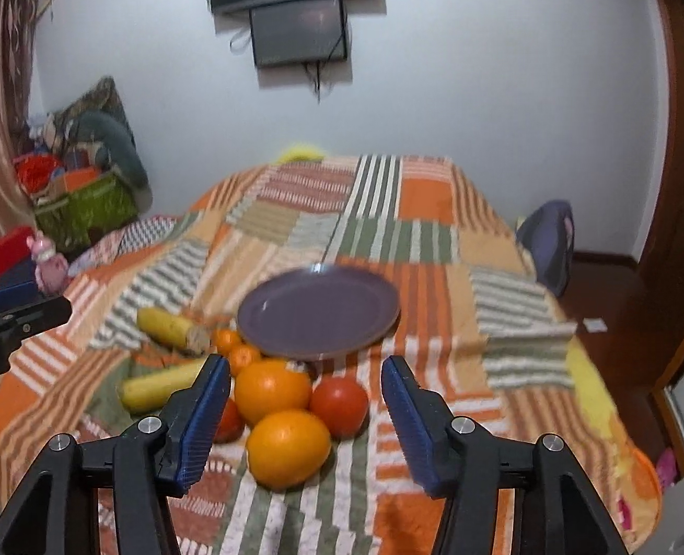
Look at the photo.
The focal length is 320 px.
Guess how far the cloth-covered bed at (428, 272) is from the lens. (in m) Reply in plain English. From where the picture was taken, the cloth-covered bed at (428, 272) is about 0.455m away.
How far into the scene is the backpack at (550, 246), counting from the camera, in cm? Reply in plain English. Along the camera's viewing axis, the backpack at (550, 246) is 121.8cm out.
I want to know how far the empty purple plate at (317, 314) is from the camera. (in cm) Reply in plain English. The empty purple plate at (317, 314) is at a depth of 38.7cm.
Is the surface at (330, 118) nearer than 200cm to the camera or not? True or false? true
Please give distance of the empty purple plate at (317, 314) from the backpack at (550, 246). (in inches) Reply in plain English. The straight-line distance between the empty purple plate at (317, 314) and the backpack at (550, 246) is 50.6in.
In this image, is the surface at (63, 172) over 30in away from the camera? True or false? true
